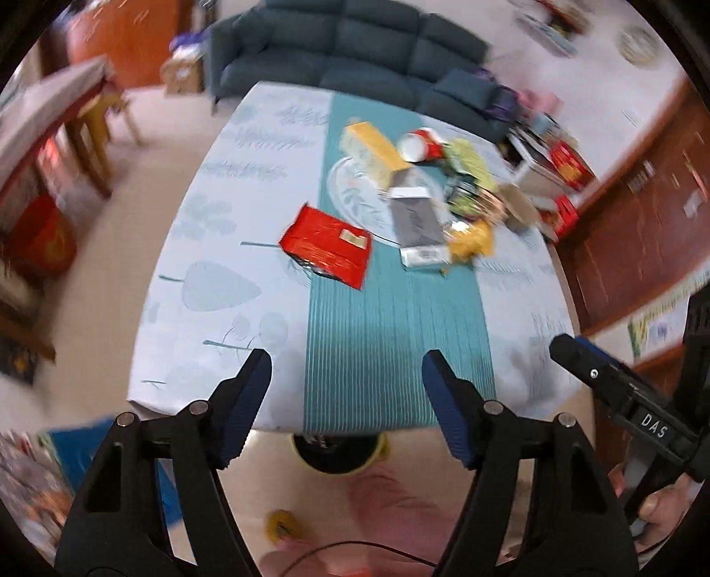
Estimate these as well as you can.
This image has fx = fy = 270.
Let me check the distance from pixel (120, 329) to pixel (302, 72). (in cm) 155.8
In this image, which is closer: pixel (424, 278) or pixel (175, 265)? pixel (175, 265)
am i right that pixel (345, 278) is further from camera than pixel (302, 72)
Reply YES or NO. NO
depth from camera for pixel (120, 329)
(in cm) 73.2
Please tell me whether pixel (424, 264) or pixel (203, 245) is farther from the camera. pixel (424, 264)
